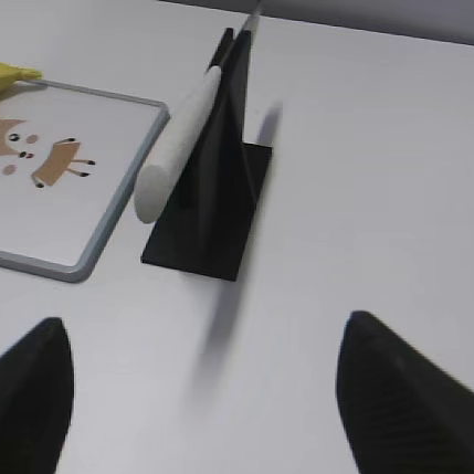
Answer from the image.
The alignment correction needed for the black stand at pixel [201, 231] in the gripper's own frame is 0.1 centimeters to the left and 8.0 centimeters down.
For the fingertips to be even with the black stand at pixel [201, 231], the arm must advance 26.0 centimeters.
